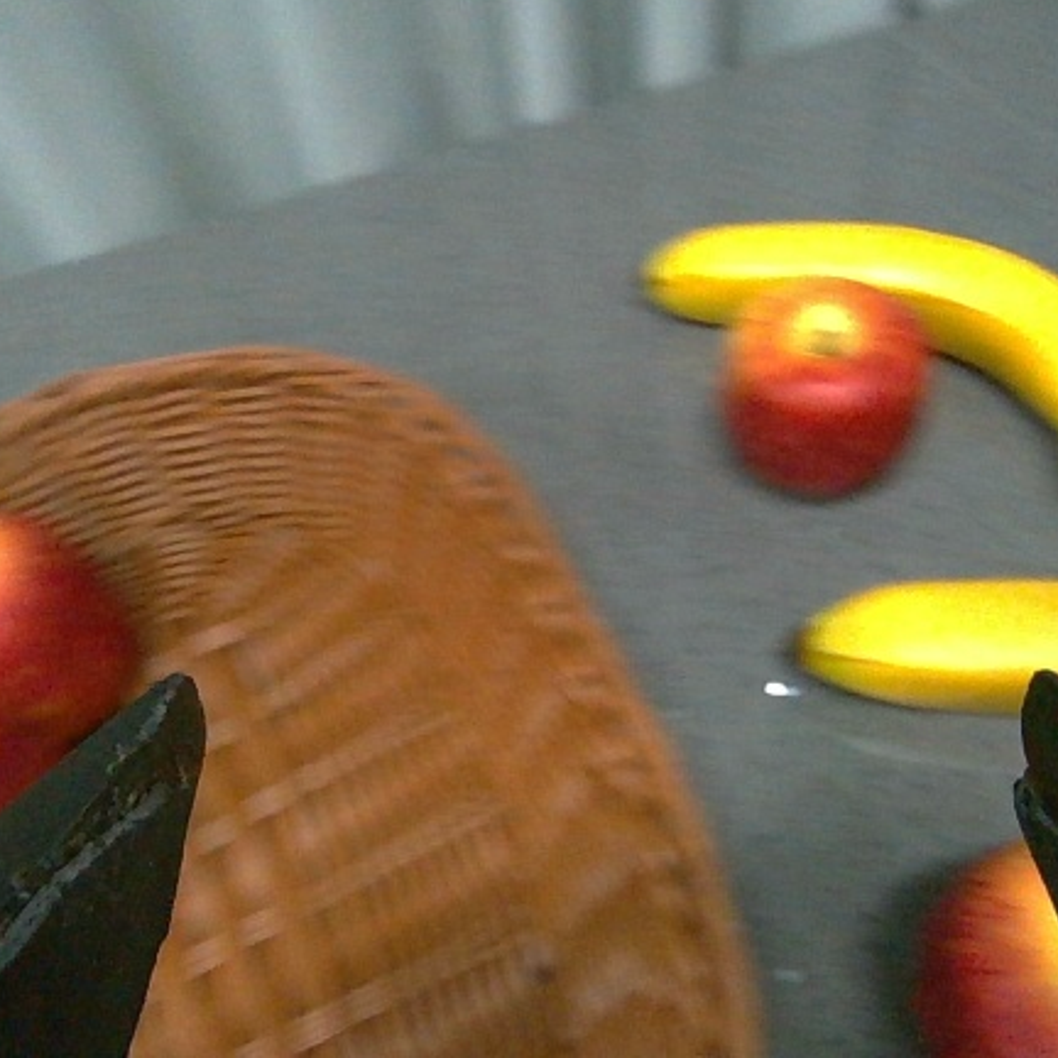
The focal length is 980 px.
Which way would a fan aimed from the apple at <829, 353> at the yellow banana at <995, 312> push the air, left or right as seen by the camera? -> right
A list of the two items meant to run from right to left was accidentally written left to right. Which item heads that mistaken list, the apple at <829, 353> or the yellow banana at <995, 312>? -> the apple
